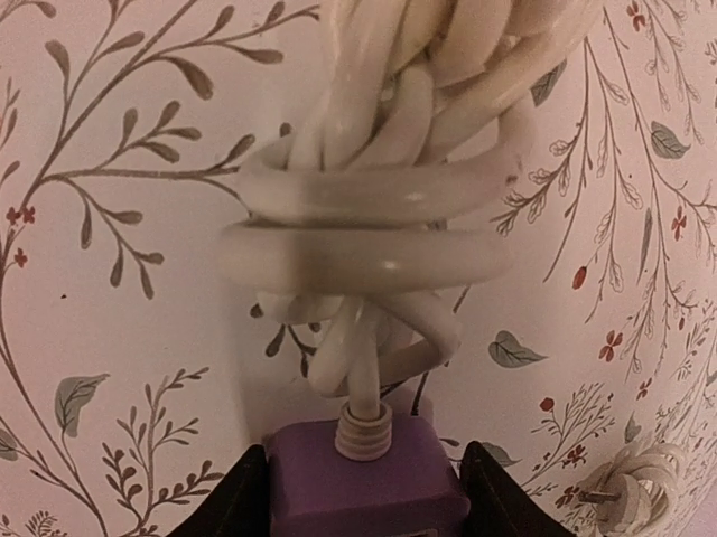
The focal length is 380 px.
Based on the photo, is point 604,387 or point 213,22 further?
point 604,387

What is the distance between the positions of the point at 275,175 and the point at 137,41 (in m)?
0.05

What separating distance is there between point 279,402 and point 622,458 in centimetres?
19.7

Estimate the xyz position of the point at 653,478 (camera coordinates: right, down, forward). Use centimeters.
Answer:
(14.5, 10.5, 12.9)

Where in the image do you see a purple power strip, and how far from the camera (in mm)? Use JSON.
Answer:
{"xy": [325, 492], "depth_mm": 76}

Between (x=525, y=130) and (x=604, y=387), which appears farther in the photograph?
(x=604, y=387)

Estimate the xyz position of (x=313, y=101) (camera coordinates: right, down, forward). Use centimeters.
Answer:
(-1.0, -3.6, 7.8)

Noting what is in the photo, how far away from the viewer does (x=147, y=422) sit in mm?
86

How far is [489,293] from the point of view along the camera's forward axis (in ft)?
0.34

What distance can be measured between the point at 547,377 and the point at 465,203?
0.09 metres

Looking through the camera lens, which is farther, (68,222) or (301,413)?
(301,413)

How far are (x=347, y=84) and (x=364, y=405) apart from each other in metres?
0.07

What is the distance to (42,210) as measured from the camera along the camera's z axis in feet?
0.22

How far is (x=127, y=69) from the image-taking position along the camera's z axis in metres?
0.07

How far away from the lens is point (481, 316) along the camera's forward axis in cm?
10.4

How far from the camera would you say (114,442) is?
0.279 ft

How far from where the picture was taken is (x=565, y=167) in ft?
0.33

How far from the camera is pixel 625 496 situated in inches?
5.29

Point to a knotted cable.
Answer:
(627, 492)
